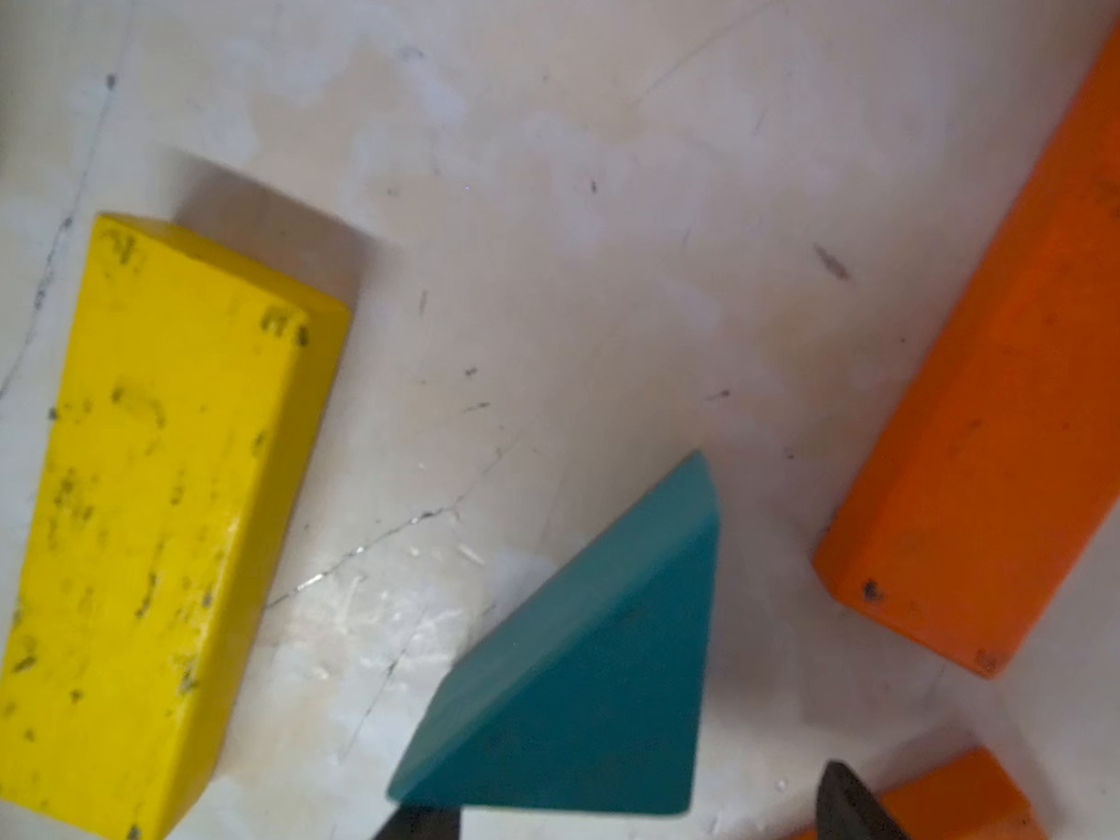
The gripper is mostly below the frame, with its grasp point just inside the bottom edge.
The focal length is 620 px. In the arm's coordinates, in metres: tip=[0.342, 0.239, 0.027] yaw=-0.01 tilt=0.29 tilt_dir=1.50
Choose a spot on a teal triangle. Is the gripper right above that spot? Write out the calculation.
Teal triangle: pixel (580, 668)
Where the gripper would land: (623, 741)
Error right in the picture ≈ -0.006 m
Error up in the picture ≈ 0.028 m
Picture right, in the arm's axes = (cos(yaw), sin(yaw)) = (cos(-0.01), sin(-0.01)) = (1.000, -0.010)
Picture up, in the arm's axes = (-sin(yaw), cos(yaw)) = (0.010, 1.000)
Move = error right × picture right + error up × picture up = -0.006 × (1.000, -0.010) + 0.028 × (0.010, 1.000) = (-0.006, 0.028) m
Goal = tip + move = (0.342, 0.239) + (-0.006, 0.028) = (0.336, 0.267) m
Distance to move = √((-0.006)² + 0.028²) = 0.029 m
Lined up (within 0.02 m)? 0.029 ≥ 0.02, so no
